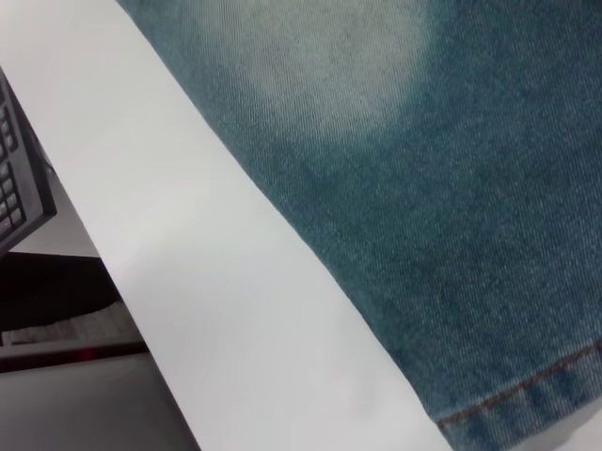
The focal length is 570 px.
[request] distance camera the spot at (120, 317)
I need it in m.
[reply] Maybe 1.118 metres.
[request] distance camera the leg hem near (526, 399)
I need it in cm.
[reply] Looks like 18.5 centimetres.
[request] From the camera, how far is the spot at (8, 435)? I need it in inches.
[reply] Close to 17.7 inches.
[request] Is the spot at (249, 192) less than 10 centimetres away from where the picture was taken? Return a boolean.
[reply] False
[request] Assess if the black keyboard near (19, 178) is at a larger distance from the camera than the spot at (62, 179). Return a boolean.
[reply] True
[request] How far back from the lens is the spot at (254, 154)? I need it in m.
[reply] The depth is 0.244 metres.
